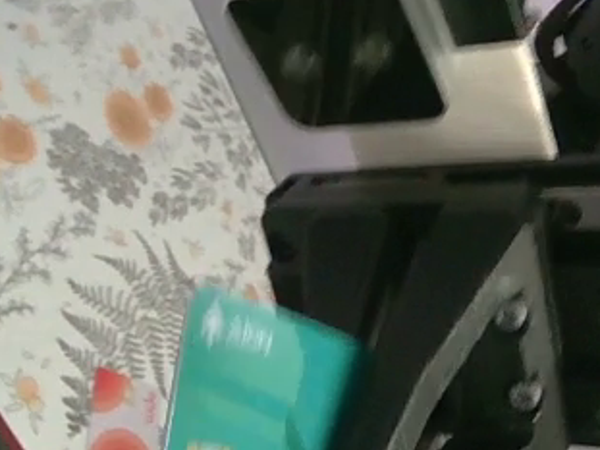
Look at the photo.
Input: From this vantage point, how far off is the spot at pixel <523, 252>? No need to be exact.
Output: 18 cm
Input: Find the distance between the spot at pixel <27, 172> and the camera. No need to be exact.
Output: 50 cm
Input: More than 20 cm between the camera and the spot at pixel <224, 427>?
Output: no
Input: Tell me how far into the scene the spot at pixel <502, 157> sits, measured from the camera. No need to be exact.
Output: 20 cm
